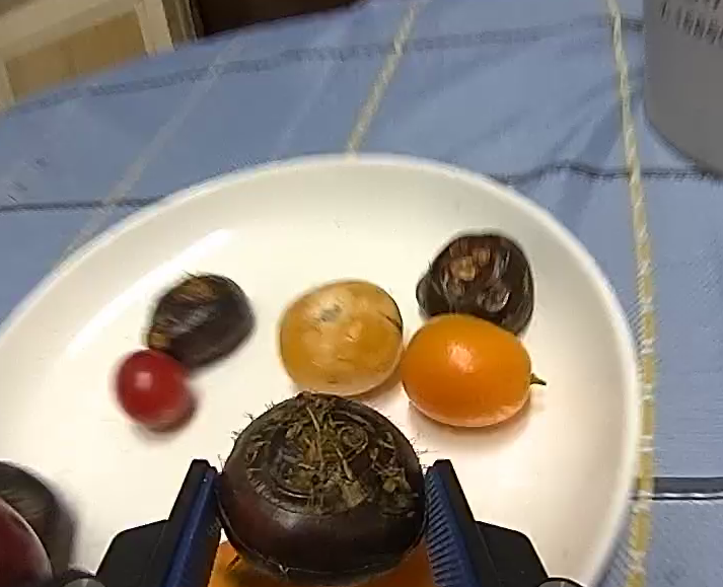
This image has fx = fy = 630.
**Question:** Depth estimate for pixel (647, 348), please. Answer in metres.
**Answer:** 0.214 metres.

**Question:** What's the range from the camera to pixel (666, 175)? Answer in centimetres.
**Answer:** 27.6 centimetres.

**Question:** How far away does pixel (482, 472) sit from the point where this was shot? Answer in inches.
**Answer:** 7.4 inches.

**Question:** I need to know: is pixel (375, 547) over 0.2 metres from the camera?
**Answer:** No.

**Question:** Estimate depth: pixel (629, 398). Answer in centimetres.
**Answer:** 16.0 centimetres.

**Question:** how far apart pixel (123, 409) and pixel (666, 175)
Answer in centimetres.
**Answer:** 26.5 centimetres.

